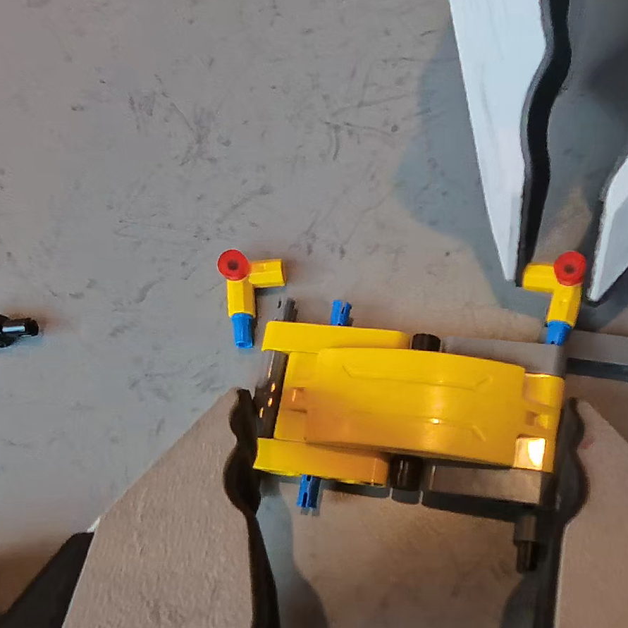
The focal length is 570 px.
The photo places the point at column 34, row 82 at a depth of 22 centimeters.
In the comparison between the point at column 328, row 41 and the point at column 239, row 428, the closer to the camera is the point at column 239, row 428.
Seen from the camera, the point at column 10, row 220 lies at a depth of 20 centimeters.
From where the picture was taken, the point at column 498, row 407 is about 13 centimeters away.
